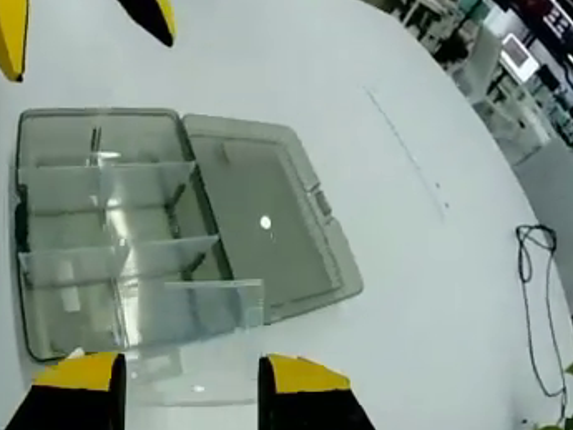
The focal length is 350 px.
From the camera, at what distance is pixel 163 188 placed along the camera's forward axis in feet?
0.757

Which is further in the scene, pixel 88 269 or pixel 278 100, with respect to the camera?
pixel 278 100

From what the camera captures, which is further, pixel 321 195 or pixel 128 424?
pixel 321 195

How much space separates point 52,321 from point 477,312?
18.55 inches

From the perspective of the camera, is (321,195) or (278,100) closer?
(321,195)

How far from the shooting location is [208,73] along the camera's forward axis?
1.183ft

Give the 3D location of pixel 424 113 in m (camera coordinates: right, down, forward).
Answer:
(0.285, -0.192, 0.646)

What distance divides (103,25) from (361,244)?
1.221 feet

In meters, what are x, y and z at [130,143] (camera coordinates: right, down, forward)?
(-0.117, -0.055, 0.244)

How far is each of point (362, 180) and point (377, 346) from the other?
18.8cm

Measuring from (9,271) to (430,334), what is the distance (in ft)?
1.249

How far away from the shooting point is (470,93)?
6.026ft

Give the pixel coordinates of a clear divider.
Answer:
(191, 311)

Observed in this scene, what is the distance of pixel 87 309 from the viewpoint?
18.2 centimetres

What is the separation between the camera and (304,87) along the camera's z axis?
0.447 m

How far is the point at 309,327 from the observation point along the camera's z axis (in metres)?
0.265

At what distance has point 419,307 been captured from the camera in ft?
1.141

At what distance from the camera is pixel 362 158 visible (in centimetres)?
42.5
